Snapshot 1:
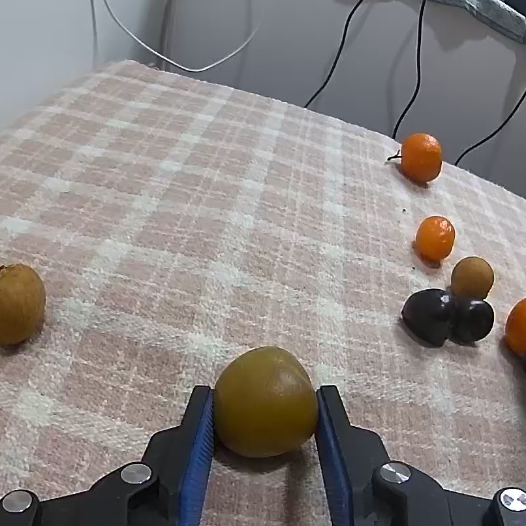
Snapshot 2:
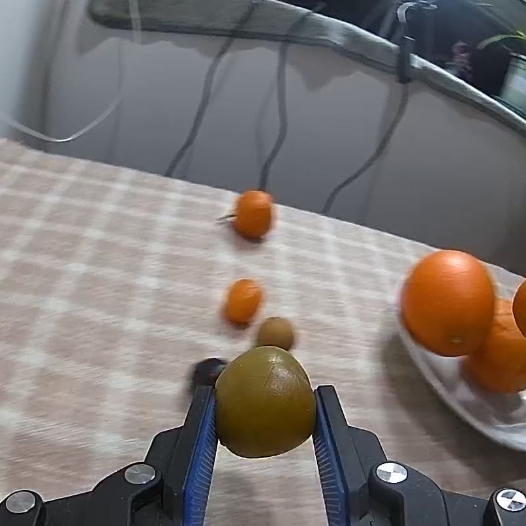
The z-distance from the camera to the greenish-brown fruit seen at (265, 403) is 10.4 centimeters.
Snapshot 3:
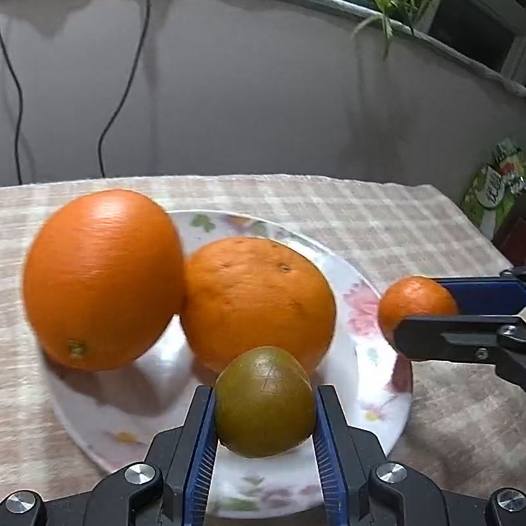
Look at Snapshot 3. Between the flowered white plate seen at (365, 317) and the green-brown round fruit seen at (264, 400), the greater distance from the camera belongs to the flowered white plate.
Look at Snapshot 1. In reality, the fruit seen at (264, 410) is 2.9 centimeters wide.
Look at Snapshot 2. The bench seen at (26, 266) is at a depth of 22.2 centimeters.
